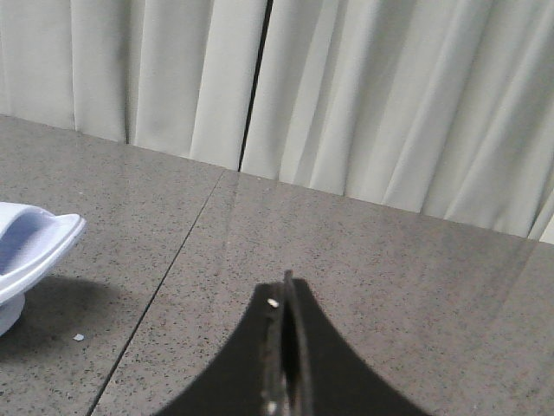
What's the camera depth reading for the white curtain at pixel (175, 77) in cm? About 68.6 centimetres
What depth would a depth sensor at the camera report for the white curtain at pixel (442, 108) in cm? About 66.2 centimetres
